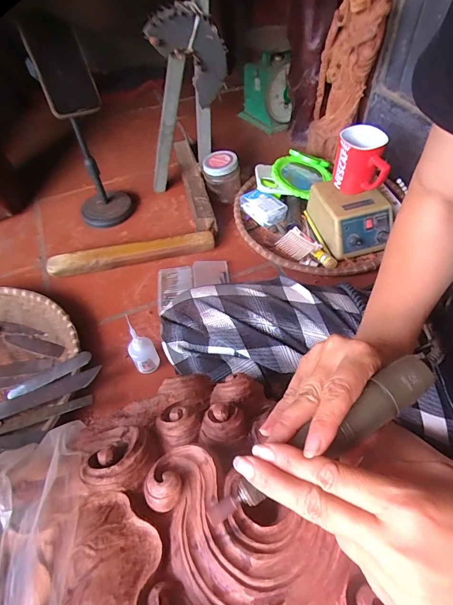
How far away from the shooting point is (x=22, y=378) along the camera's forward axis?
52.8cm

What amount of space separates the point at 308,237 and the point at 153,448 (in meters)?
0.513

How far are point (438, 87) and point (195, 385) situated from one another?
30.3cm

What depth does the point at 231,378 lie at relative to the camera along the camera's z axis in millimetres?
324

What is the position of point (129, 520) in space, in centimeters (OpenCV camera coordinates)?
(-6.3, 14.1, 23.2)

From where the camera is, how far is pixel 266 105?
35.59 inches

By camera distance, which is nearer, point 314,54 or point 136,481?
point 136,481

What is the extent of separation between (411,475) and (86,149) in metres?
0.679

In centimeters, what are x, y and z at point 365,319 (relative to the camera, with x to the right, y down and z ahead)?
(13.0, 1.6, 33.5)

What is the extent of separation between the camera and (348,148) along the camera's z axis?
59.7 cm

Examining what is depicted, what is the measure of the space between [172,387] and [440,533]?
0.224 meters

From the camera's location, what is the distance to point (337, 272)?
61.6 centimetres

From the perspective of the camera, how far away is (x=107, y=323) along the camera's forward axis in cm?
58.9

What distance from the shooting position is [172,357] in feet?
1.475

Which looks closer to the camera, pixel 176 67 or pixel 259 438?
pixel 259 438

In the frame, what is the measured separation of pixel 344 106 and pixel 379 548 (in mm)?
778

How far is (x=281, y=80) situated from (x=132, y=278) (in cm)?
61.8

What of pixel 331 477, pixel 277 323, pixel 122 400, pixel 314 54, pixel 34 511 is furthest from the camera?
pixel 314 54

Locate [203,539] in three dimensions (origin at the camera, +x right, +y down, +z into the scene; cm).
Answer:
(-1.4, 14.2, 21.6)

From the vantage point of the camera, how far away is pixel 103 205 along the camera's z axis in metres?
0.734

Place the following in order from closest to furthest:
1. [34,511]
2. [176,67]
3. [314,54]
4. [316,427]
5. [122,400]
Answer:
[316,427], [34,511], [122,400], [176,67], [314,54]

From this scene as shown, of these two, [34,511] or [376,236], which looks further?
[376,236]

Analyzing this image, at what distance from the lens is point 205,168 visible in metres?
0.703
